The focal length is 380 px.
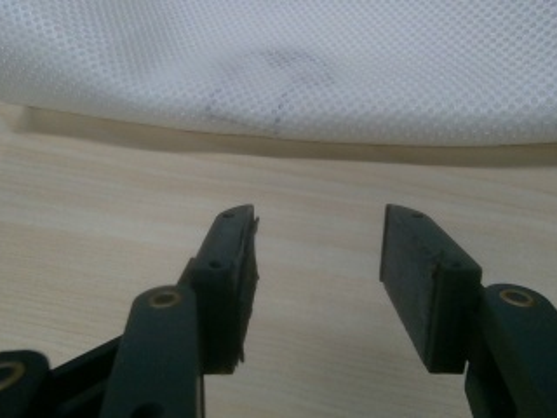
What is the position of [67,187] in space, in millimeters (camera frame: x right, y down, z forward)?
(-105, -11, 188)

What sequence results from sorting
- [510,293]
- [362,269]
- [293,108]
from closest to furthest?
[510,293], [362,269], [293,108]

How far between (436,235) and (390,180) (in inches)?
3.62

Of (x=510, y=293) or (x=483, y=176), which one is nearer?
(x=510, y=293)

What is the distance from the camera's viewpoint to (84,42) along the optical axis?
19.9cm

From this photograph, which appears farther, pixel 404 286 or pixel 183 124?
pixel 183 124

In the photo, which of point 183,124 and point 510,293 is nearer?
point 510,293

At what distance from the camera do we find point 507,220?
0.155 metres

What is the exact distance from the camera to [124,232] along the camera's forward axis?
0.579 ft

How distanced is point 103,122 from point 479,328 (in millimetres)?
205

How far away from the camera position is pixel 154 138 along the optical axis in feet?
0.653

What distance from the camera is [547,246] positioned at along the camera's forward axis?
14.8 centimetres

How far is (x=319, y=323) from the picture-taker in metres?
0.147

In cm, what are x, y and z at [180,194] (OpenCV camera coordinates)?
(-4.7, -0.7, 18.2)

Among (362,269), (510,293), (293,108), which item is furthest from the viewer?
(293,108)

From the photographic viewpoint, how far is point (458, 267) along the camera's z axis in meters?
0.070

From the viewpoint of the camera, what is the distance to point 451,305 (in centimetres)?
7.1

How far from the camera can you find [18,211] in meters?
0.187

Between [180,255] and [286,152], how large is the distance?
69 millimetres

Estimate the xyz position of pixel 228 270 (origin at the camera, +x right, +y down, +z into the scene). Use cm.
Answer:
(-0.9, 1.2, 7.2)

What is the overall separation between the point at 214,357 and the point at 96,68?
18.2 centimetres

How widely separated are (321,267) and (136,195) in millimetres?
96

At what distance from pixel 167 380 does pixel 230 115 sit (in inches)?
6.27
